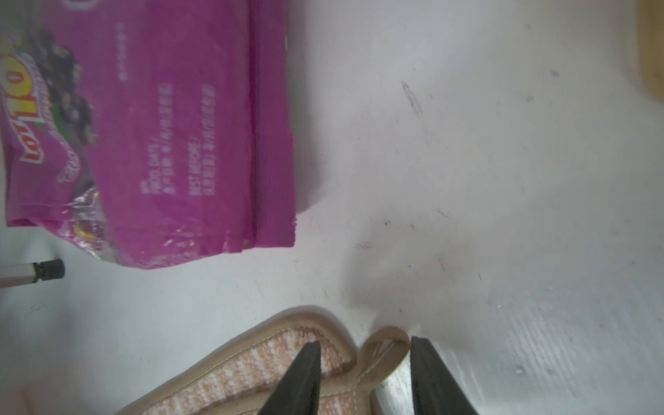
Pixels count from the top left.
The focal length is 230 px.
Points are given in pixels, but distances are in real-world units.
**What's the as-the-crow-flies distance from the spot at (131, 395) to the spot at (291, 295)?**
~164mm

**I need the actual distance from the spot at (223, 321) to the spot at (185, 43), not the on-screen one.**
~132mm

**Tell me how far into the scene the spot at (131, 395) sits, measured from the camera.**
~173mm

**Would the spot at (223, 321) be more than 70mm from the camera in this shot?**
Yes

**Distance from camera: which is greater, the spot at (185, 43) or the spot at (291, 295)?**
The spot at (291, 295)

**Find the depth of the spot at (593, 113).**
~83mm

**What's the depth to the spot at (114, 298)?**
~175mm

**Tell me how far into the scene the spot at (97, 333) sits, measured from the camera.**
~184mm

